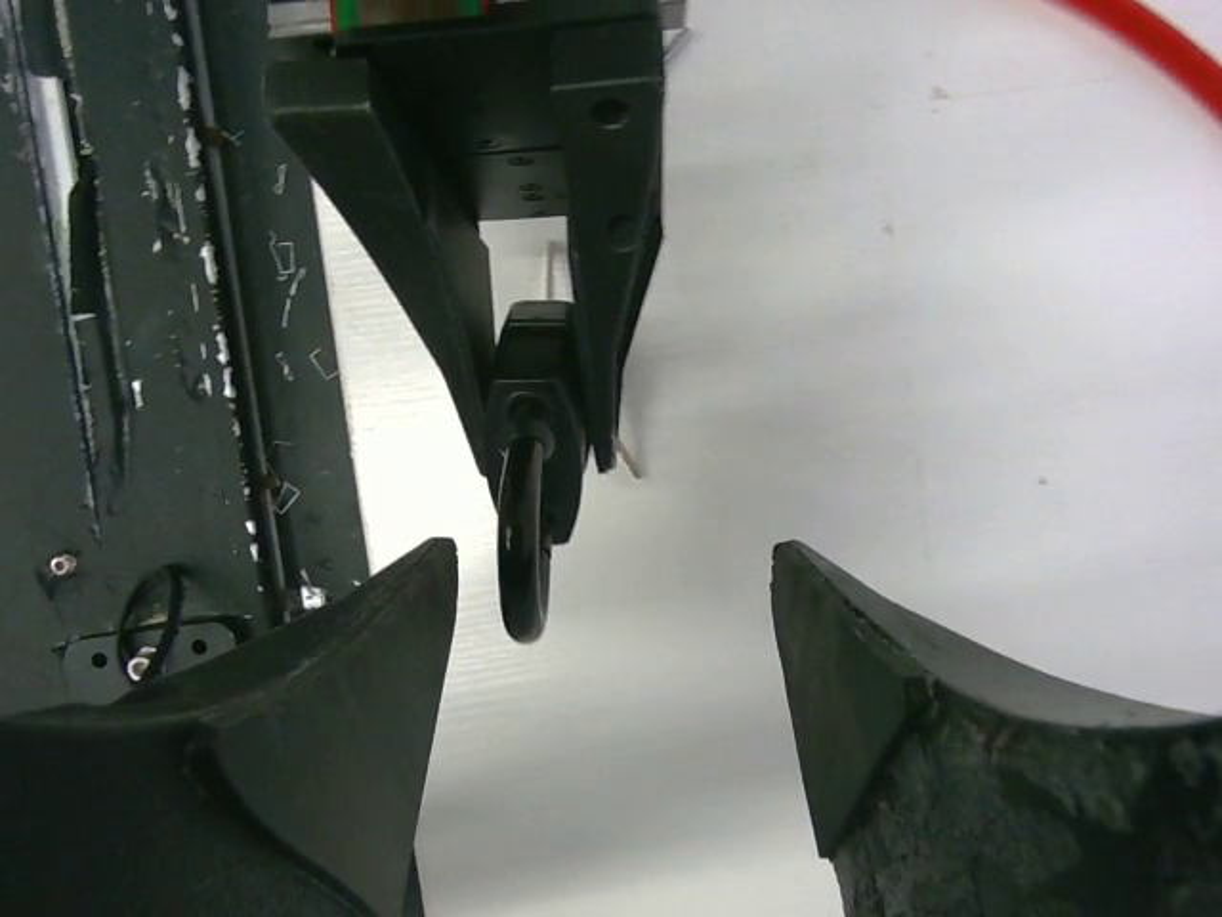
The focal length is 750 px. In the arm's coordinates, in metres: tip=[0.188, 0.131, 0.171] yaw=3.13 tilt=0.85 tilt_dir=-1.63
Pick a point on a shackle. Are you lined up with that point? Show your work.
Shackle: pixel (526, 556)
Going straight down, the gripper lands at: (598, 500)
Offset right in the image ≈ -0.018 m
Offset up in the image ≈ 0.000 m
Image right, in the arm's axes = (cos(yaw), sin(yaw)) = (cos(3.13), sin(3.13)) = (-1.000, 0.012)
Image up, in the arm's axes = (-sin(yaw), cos(yaw)) = (-0.012, -1.000)
Move = offset right × image right + offset up × image up = -0.018 × (-1.000, 0.012) + 0.000 × (-0.012, -1.000) = (0.018, 0.000) m
Goal = tip + move = (0.188, 0.131) + (0.018, 0.000) = (0.206, 0.131) m
Distance to move = √(0.018² + 0.000²) = 0.018 m
Lined up (within 0.02 m)? 0.018 < 0.02, so yes
